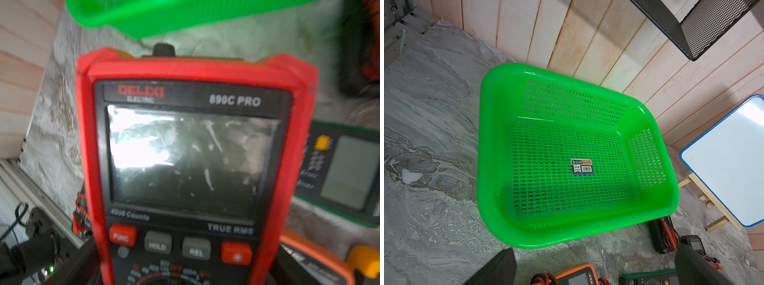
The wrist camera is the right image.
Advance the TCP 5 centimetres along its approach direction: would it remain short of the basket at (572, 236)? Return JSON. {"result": true}
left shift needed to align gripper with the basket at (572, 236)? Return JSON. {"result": true}
